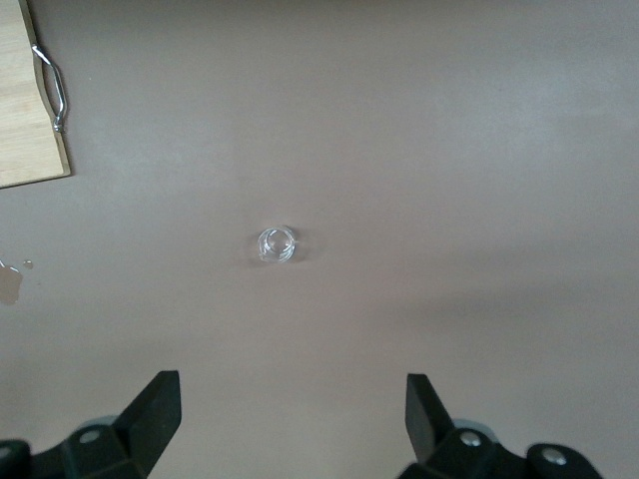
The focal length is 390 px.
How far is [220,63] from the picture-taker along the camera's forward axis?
0.534m

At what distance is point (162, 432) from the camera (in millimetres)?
135

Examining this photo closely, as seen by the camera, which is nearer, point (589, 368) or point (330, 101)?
point (330, 101)

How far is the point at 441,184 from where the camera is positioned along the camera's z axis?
55.9 centimetres

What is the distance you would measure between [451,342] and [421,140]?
309 millimetres

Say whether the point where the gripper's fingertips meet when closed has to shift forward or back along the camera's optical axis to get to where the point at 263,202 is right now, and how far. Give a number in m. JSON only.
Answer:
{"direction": "forward", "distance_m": 0.397}

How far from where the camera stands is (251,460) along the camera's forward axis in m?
0.619

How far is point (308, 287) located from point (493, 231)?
288mm

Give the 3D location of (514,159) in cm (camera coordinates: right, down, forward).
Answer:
(27.8, -11.9, 55.5)

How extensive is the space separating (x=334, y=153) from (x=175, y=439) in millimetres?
514

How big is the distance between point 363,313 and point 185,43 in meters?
0.463

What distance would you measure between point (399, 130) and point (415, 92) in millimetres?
56

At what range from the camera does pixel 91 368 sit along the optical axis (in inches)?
23.44

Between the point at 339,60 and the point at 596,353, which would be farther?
the point at 596,353

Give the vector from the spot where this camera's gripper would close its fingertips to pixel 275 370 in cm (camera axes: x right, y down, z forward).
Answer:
(-6.2, 14.1, 43.4)

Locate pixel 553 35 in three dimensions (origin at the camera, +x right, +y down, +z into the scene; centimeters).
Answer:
(32.2, -28.7, 53.2)

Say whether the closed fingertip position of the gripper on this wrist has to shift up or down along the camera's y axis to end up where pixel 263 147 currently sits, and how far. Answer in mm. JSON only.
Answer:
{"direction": "up", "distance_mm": 194}

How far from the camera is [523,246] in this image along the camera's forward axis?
1.881 ft

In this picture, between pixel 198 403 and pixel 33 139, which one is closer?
pixel 33 139

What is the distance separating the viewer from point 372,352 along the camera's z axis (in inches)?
23.41

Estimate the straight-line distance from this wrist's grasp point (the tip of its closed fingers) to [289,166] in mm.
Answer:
426

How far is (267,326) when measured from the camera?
0.588m

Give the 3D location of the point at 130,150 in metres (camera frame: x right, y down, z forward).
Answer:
(-0.274, -0.131, 0.549)

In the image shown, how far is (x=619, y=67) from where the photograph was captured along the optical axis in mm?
538

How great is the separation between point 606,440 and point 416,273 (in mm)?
419
